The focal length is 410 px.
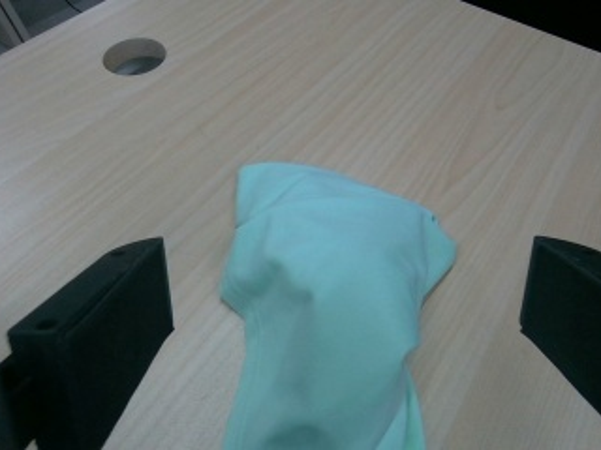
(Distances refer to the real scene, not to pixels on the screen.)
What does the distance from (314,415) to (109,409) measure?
8.1 centimetres

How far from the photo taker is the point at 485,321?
21.4 cm

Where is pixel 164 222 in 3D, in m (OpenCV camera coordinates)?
(-0.081, -0.002, 0.246)

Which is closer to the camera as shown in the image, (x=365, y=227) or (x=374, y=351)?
(x=374, y=351)

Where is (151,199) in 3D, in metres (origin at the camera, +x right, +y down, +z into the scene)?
(-0.092, -0.016, 0.255)

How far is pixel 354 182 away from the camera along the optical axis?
243 mm

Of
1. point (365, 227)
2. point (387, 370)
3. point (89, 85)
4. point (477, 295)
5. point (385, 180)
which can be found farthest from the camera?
point (89, 85)

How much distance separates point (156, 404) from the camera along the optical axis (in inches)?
7.52

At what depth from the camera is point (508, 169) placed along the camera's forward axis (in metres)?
0.273

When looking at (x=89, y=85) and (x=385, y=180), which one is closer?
(x=385, y=180)

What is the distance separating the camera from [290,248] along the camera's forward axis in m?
0.179

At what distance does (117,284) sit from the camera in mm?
75

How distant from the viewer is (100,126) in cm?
28.8

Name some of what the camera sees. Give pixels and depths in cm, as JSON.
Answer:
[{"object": "cloth", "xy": [329, 289], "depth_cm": 15.7}]

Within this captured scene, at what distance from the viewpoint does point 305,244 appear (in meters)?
0.178

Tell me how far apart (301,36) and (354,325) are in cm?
28.7

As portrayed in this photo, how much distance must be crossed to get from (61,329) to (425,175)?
245mm
